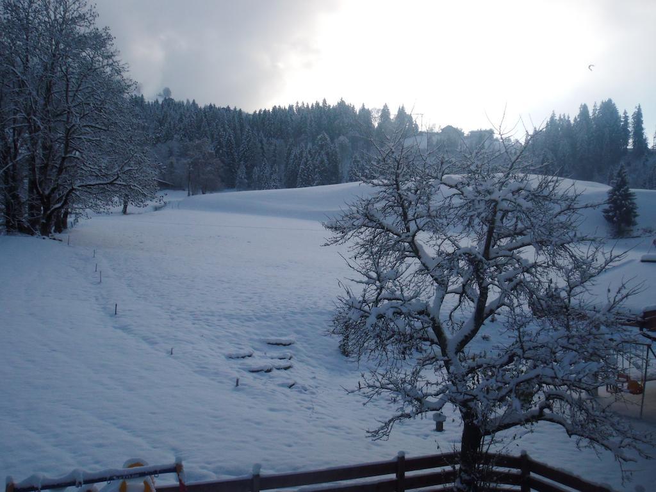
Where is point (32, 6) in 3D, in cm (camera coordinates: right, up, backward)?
(-1505, 1218, -2039)

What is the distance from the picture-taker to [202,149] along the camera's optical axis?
235ft

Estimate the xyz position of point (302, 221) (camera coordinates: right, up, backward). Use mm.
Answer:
(-3239, 3079, -50000)

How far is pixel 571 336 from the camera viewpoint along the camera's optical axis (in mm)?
6062

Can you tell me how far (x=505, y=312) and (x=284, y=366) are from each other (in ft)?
44.0

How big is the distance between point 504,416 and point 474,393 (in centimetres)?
77

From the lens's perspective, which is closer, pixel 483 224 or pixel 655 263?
pixel 483 224

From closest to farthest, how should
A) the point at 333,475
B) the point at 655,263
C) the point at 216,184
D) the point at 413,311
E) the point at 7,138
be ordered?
the point at 333,475
the point at 413,311
the point at 655,263
the point at 7,138
the point at 216,184

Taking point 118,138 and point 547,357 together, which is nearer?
point 547,357

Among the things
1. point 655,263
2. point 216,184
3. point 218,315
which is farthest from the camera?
point 216,184

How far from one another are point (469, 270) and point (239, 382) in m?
7.71

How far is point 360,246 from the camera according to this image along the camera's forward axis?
27.1 feet

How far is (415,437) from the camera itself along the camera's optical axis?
35.5 ft

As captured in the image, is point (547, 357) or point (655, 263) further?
point (655, 263)

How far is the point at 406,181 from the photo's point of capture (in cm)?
829

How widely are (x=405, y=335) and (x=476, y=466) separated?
2.26 meters

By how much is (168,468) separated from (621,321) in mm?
6891

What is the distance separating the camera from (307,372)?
13547 millimetres

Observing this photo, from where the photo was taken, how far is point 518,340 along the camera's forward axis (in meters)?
6.43

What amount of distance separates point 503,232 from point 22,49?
968 inches

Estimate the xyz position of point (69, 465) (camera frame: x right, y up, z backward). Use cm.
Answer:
(-414, -351, -641)

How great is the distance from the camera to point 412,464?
6707mm

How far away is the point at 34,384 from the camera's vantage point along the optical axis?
9.02 metres
